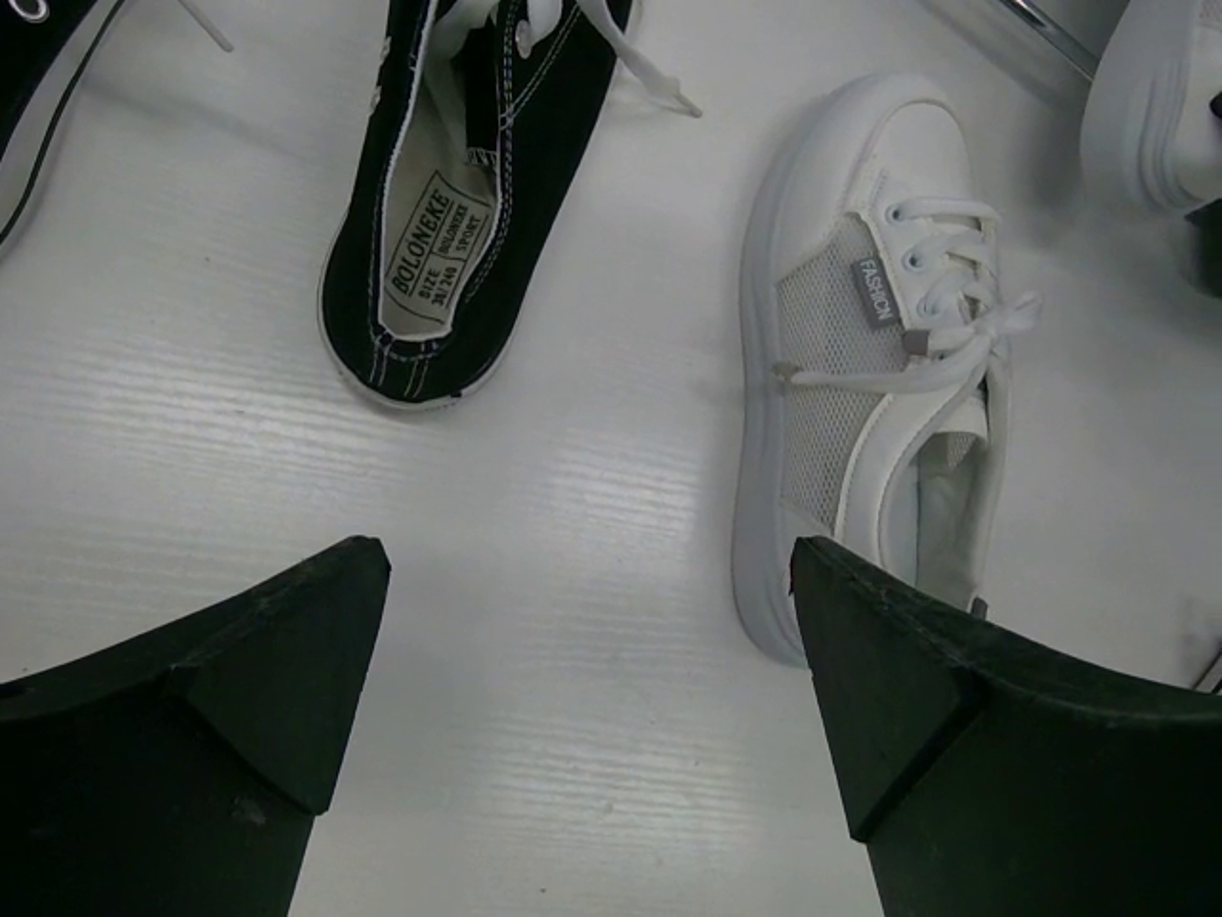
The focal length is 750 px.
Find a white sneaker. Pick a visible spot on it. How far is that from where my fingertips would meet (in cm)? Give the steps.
Where the fingertips would meet: at (587, 550), depth: about 14.9 cm
White sneaker: at (875, 316), depth: about 25.9 cm
Forward = object depth - fingertip depth = 25.9 - 14.9 = 11.0 cm
Right of the fingertips: about 9.6 cm
Down from the fingertips: about -6.9 cm
Straight-line distance = sqrt(forward^2 + right^2 + down^2) = sqrt(11.0^2 + 9.6^2 + (-6.9)^2) = 16.1 cm
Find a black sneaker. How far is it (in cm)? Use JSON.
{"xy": [489, 94], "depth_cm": 21.9}
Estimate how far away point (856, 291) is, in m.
0.266
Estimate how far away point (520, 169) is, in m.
0.228
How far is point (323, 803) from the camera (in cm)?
12.1
